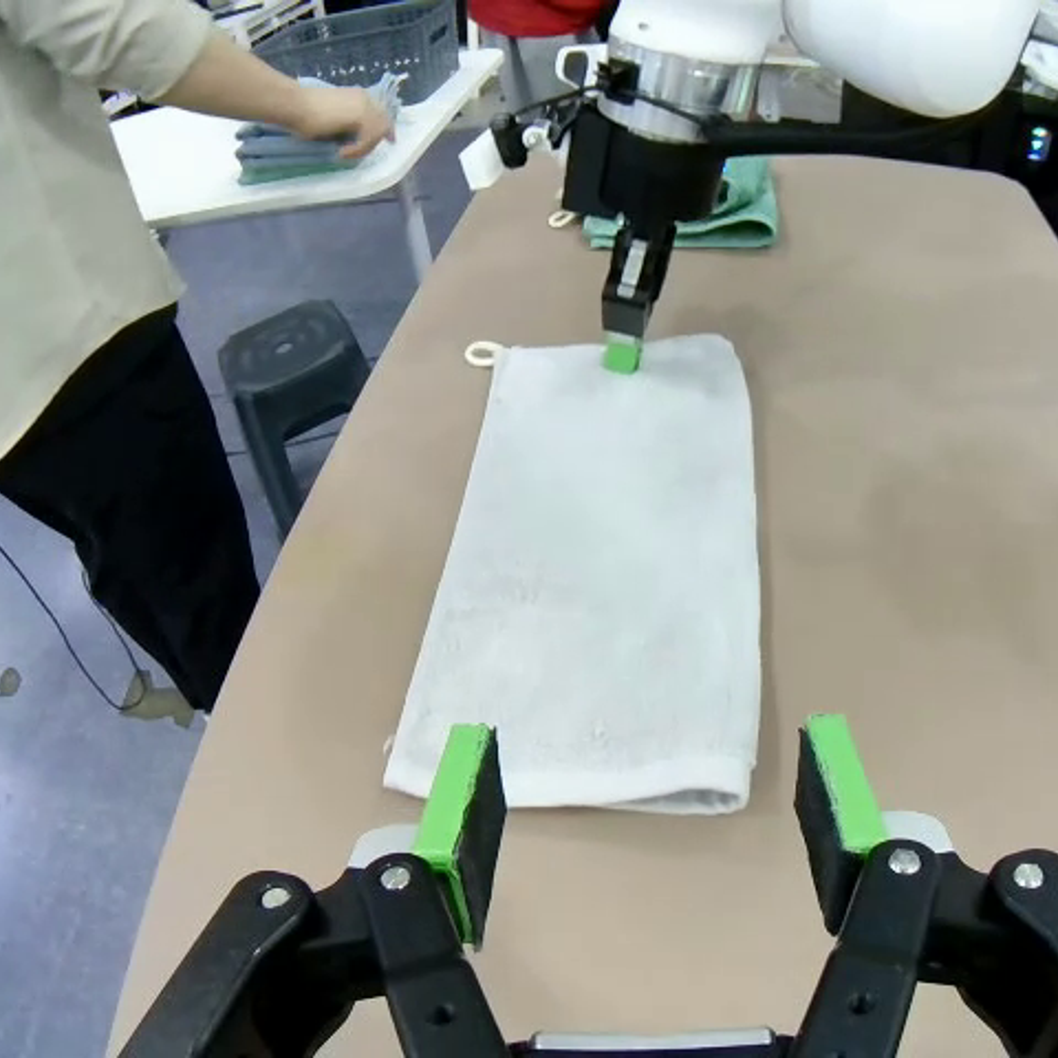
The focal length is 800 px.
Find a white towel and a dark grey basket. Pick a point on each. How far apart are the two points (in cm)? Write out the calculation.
White towel: pixel (596, 611), depth ≈ 43.1 cm
Dark grey basket: pixel (404, 38), depth ≈ 95.2 cm
Difference across the image ≈ 82.9 cm
Depth difference = 95.2 - 43.1 = 52.1 cm
Distance = sqrt(difference across the image^2 + depth difference^2) = sqrt(82.9^2 + 52.1^2) = 97.9 cm
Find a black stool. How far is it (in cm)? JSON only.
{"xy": [292, 369], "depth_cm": 136.6}
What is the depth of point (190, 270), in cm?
259.3
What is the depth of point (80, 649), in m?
1.47
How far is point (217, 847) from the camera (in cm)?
34.4
